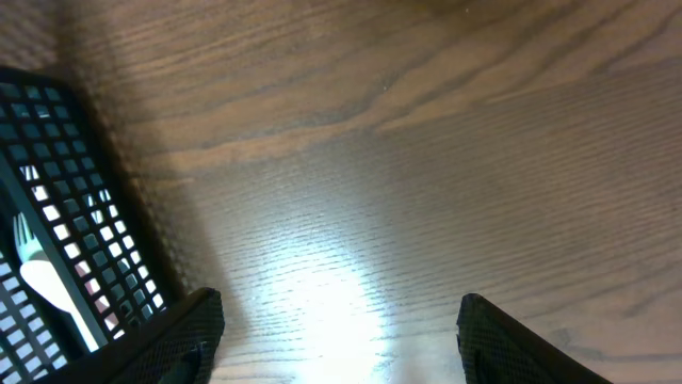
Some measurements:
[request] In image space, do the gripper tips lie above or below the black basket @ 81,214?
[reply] below
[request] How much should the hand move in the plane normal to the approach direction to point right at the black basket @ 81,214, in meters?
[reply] left by 0.163, down by 0.033
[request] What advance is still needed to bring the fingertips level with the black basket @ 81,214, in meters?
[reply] 0.118
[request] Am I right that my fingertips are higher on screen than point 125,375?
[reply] yes
